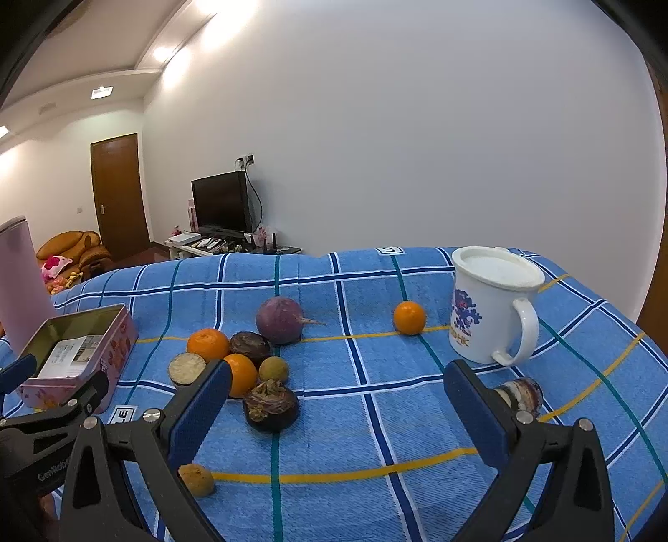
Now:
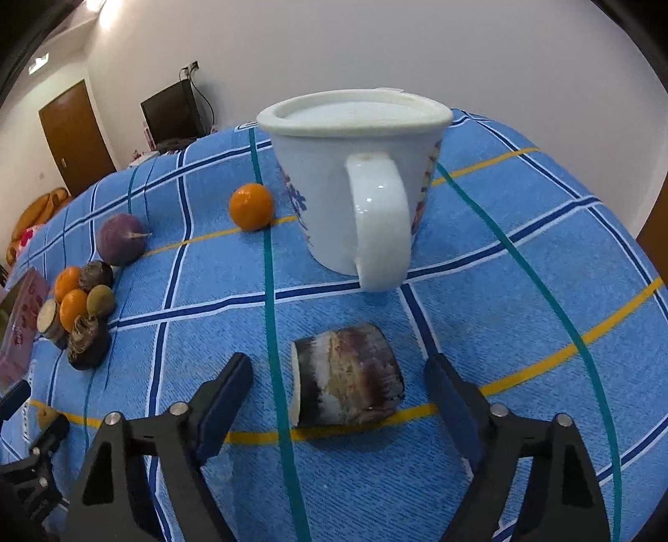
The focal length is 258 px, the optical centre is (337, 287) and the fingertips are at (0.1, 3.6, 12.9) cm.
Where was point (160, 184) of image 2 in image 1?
[316, 282]
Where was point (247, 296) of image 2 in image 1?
[433, 376]
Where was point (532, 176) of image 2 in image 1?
[567, 295]
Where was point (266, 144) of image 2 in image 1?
[408, 271]
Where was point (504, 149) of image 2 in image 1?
[549, 278]
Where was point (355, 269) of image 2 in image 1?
[491, 358]
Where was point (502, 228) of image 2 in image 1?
[554, 330]
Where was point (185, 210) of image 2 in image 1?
[341, 309]
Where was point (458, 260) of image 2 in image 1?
[535, 350]
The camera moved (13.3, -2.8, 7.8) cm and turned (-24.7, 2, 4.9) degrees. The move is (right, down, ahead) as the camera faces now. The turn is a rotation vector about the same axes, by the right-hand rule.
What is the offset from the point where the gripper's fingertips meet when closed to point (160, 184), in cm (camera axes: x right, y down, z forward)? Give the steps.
In image 1: (316, 282)
Lens distortion: too large to triangulate
Estimated depth ≈ 19.2 cm
Right of the camera ≈ -17.2 cm
Down from the camera ≈ -10.1 cm
Offset = (right, down, depth) - fingertips = (-17.2, -10.1, 19.2) - (0.1, 3.6, 12.9) = (-17.3, -13.7, 6.3) cm
If I closed now, would that point be between the fingertips? no
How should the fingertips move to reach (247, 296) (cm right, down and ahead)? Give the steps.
In image 1: (433, 376)
Lens distortion: too large to triangulate
Estimated depth ≈ 14.7 cm
Right of the camera ≈ -5.4 cm
Down from the camera ≈ 0.6 cm
Offset = (right, down, depth) - fingertips = (-5.4, 0.6, 14.7) - (0.1, 3.6, 12.9) = (-5.5, -3.0, 1.8) cm
If I closed now, would that point be between the fingertips? no
